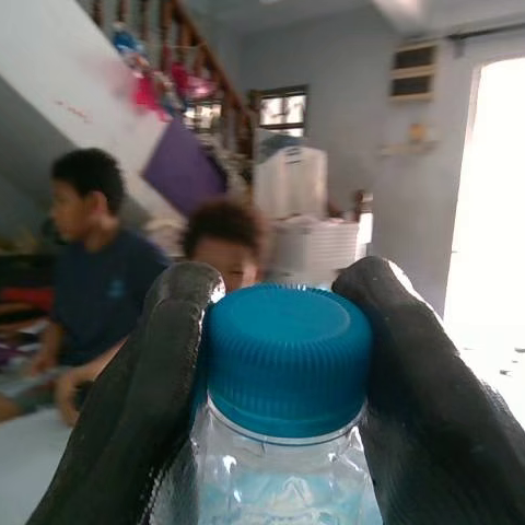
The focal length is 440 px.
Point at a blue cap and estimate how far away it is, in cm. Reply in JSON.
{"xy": [289, 347], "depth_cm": 6.7}
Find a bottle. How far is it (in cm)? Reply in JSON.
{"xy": [279, 451], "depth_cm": 7.4}
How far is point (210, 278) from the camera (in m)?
0.09
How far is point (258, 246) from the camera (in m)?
0.90
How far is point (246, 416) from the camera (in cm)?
7.1
